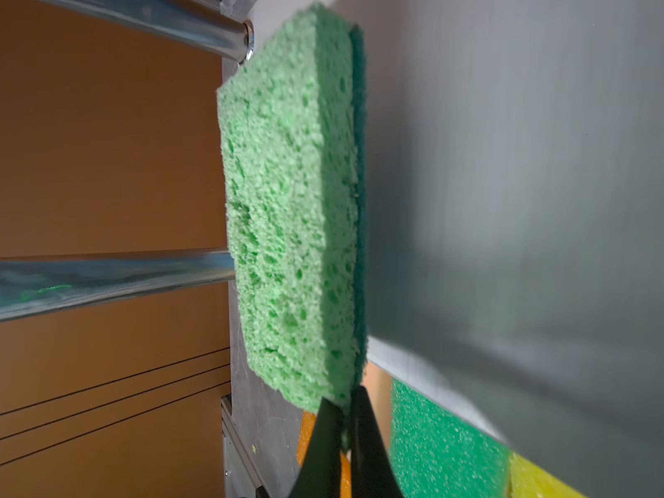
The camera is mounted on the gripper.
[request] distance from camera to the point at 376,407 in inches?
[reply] Roughly 7.1 inches.
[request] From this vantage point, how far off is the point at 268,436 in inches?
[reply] Roughly 16.5 inches.
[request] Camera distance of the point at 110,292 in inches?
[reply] Roughly 7.3 inches.
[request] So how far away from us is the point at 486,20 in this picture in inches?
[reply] Roughly 2.9 inches.
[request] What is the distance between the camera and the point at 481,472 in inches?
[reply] Roughly 5.3 inches.
